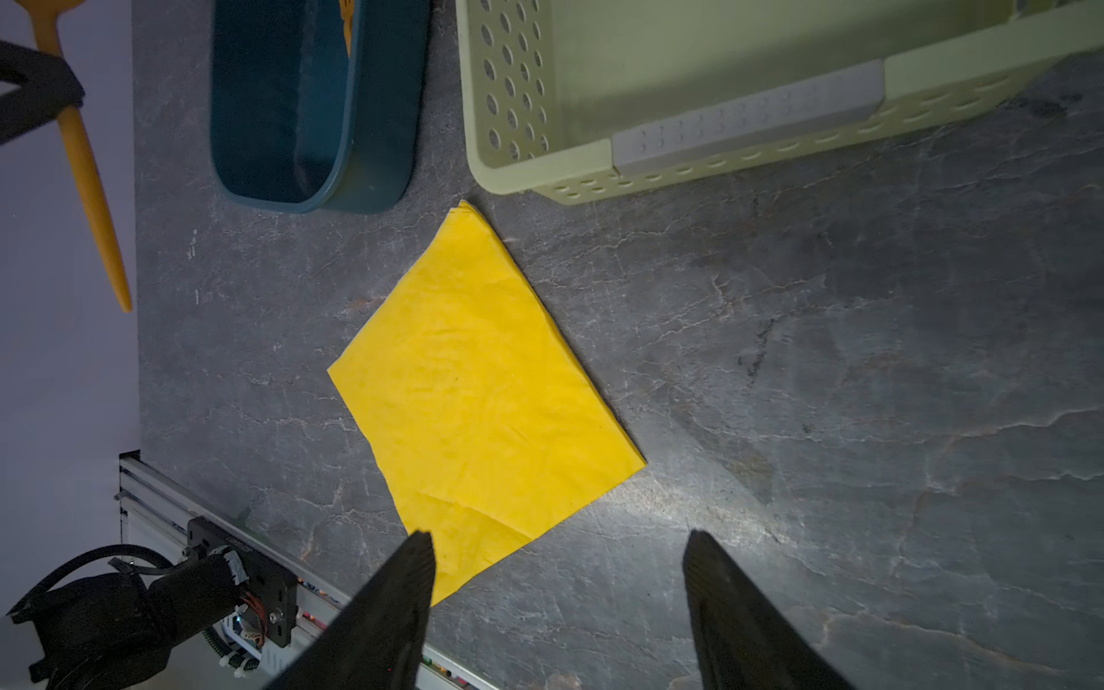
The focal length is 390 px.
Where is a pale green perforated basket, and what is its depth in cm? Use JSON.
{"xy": [623, 96], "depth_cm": 21.8}
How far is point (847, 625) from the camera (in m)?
0.19
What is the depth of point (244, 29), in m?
0.30
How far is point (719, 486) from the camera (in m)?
0.21
